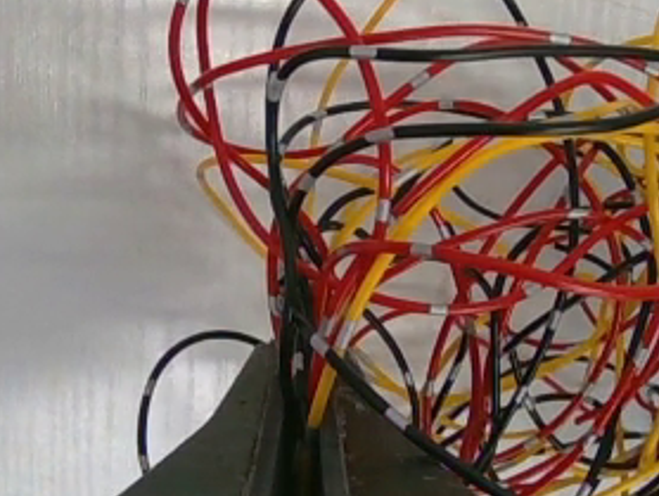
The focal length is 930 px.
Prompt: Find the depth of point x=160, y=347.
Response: That's 19.1 cm.

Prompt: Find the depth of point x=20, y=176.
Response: That's 17.3 cm.

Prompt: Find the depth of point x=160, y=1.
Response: That's 17.5 cm.

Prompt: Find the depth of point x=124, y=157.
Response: That's 17.9 cm.

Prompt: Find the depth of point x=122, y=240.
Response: That's 18.3 cm.

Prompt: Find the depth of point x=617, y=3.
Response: That's 21.2 cm.

